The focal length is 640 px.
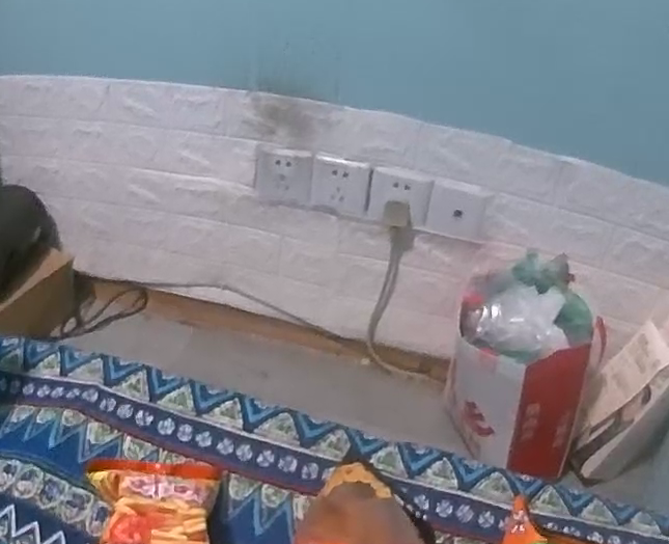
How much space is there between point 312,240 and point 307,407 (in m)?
0.26

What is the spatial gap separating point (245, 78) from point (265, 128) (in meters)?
0.08

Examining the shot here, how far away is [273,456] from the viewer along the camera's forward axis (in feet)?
1.29

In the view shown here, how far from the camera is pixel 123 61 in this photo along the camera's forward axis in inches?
35.78

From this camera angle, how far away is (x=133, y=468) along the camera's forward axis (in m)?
0.35

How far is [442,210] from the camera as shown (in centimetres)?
91.0

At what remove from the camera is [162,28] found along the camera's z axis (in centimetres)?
87.1

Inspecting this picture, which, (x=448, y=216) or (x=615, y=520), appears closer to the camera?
(x=615, y=520)

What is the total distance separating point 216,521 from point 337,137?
25.21 inches

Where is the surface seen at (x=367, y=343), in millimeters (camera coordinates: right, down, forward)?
(54, 116, 1054)

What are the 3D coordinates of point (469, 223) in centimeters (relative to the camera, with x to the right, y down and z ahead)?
(19.2, -7.3, 90.8)

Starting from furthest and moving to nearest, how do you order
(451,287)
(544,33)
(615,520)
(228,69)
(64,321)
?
(64,321) → (451,287) → (228,69) → (544,33) → (615,520)

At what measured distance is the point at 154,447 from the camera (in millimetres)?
392

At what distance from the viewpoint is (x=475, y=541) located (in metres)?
0.36

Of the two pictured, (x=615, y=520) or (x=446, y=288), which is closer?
(x=615, y=520)

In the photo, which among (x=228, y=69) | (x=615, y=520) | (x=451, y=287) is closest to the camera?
(x=615, y=520)

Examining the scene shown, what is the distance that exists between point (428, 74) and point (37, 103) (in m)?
0.63

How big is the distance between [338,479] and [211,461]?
3.98 inches

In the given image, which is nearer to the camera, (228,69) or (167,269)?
(228,69)

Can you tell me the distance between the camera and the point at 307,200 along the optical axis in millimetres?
960

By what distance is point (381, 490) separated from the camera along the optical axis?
0.33m

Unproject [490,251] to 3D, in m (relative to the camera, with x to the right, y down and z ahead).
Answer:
(0.225, -0.035, 0.920)

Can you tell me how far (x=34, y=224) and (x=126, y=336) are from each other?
260 millimetres
